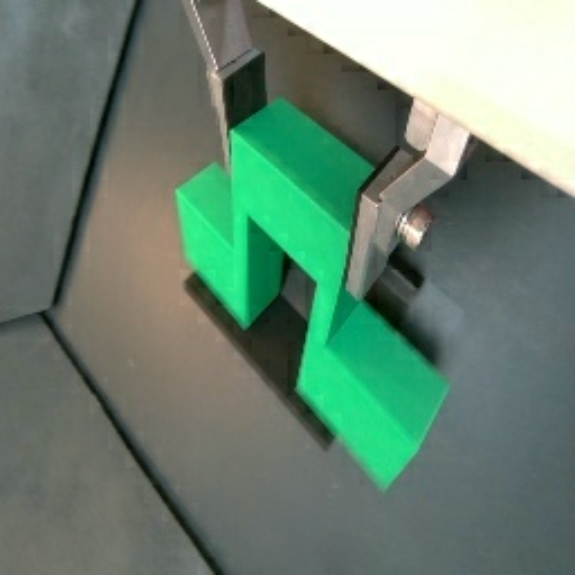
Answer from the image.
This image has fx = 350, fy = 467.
Estimate how far from the lens the spot at pixel <30, 441> is. (Unit: m)
approximately 0.307 m

Estimate how far from the lens the stem at <281, 203> is. (Unit: m)
approximately 0.142 m

Estimate how far from the lens the spot at pixel <479, 259> is. (Unit: m)
approximately 0.189 m

Estimate how far from the lens the spot at pixel <567, 221> is. (Unit: m)
approximately 0.172 m

Estimate how far from the lens the spot at pixel <499, 513> is. (Unit: m)
approximately 0.194 m

